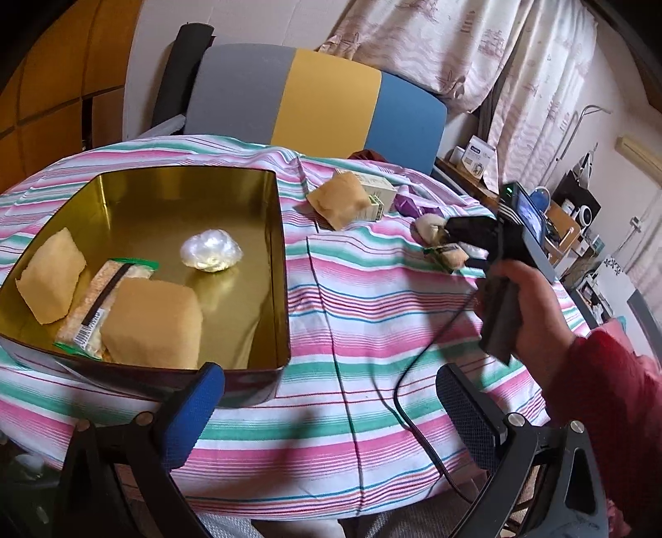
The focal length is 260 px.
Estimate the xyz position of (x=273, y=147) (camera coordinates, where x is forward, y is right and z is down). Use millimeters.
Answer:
(481, -120, -307)

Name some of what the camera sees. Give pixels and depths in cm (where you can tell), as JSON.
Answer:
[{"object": "clear plastic ball", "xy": [211, 250]}, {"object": "gold tin", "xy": [281, 265], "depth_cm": 18.7}, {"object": "cracker pack", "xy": [103, 298]}]

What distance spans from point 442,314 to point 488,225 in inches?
4.60

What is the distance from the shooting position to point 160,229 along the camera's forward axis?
248 mm

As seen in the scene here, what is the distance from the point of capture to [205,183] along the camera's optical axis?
0.294m

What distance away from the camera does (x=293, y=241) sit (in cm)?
29.1

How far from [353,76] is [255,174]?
0.880 metres

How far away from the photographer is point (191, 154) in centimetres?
40.7

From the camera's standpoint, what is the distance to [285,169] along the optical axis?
0.444 metres

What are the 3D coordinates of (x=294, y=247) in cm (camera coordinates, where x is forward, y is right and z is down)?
(27.3, -3.8, -4.5)

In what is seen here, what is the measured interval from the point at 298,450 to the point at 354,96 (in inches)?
44.09

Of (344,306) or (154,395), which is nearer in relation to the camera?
(154,395)

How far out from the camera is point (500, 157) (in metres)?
1.108

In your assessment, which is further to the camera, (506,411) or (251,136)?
(251,136)

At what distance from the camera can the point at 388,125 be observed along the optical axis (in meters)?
0.904

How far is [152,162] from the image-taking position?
14.03 inches

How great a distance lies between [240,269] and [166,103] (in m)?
1.088

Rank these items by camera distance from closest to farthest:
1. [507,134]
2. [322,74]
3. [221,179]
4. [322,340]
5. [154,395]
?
[154,395], [322,340], [221,179], [322,74], [507,134]
